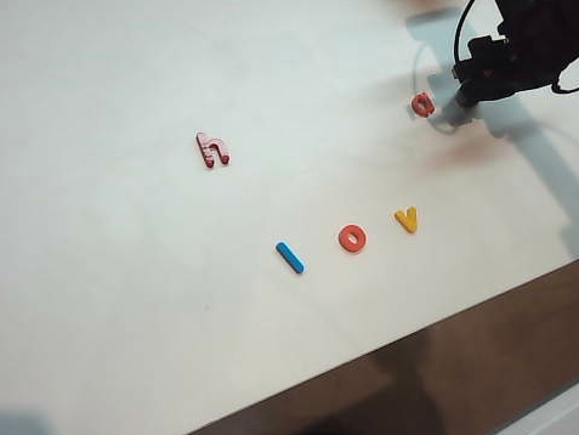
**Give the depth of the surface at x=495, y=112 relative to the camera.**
Approximately 59.6 centimeters

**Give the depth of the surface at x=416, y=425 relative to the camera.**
Approximately 117.0 centimeters

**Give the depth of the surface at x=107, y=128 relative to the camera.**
Approximately 47.4 centimeters

